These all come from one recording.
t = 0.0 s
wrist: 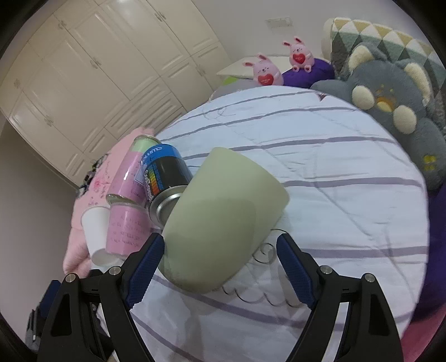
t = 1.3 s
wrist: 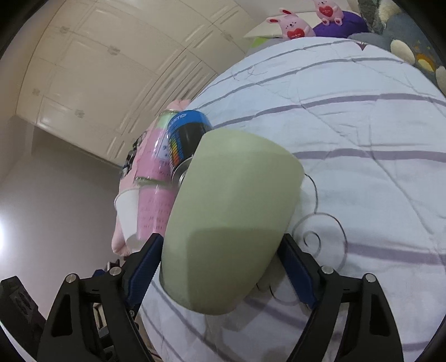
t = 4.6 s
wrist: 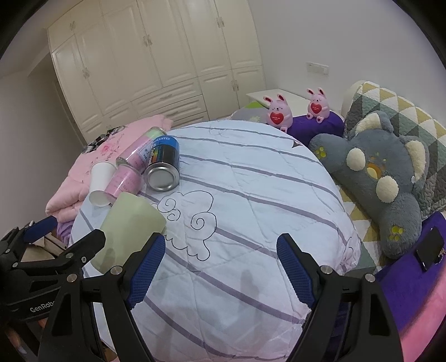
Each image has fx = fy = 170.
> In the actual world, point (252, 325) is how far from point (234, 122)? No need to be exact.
46cm
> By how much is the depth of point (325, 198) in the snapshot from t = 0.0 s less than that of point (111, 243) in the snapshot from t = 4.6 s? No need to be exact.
3cm
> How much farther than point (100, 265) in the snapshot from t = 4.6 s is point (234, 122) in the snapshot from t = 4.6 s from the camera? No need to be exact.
30cm
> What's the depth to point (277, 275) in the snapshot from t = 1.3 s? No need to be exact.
11cm
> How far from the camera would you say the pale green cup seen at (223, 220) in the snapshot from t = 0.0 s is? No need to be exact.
11cm
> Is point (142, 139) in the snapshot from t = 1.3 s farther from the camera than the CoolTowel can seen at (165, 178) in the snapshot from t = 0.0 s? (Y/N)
Y
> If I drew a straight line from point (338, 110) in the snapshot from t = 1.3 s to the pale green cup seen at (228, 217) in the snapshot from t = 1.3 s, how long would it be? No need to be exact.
13cm
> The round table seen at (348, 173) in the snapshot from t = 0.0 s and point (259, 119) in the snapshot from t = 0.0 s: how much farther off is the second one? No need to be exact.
11cm
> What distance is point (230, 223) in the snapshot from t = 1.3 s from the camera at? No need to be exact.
8cm
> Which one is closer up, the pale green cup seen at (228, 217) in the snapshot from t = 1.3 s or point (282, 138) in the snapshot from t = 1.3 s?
The pale green cup seen at (228, 217) in the snapshot from t = 1.3 s
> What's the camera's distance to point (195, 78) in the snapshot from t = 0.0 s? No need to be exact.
157cm
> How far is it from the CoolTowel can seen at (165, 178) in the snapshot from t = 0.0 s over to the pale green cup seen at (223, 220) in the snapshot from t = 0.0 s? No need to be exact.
9cm
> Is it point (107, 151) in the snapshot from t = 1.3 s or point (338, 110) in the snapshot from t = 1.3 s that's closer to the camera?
Point (338, 110) in the snapshot from t = 1.3 s
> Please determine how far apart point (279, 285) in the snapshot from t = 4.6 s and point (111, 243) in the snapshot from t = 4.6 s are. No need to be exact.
19cm
